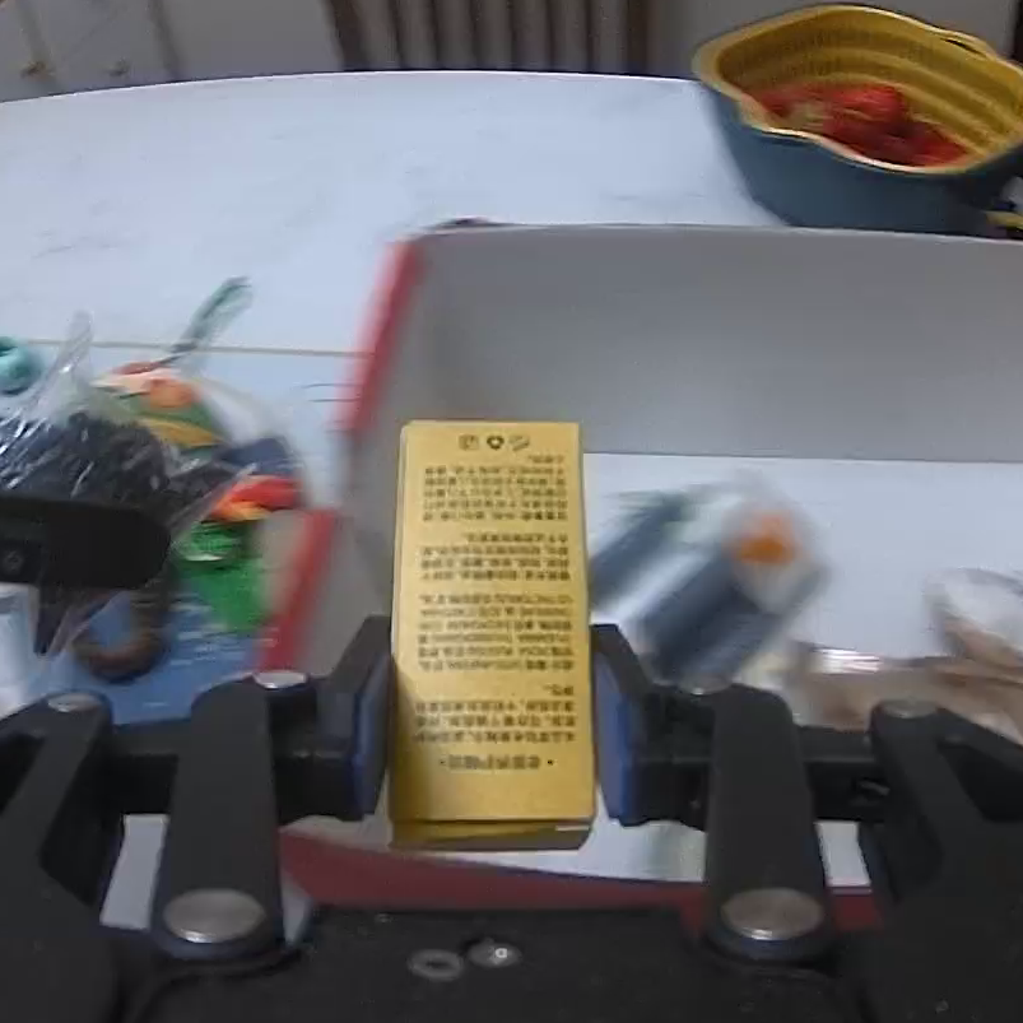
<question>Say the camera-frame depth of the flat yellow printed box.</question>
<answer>132 millimeters</answer>
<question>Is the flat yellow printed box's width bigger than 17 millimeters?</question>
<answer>Yes</answer>
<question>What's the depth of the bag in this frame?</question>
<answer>180 millimeters</answer>
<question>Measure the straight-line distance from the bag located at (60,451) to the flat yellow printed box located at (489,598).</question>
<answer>103 millimeters</answer>
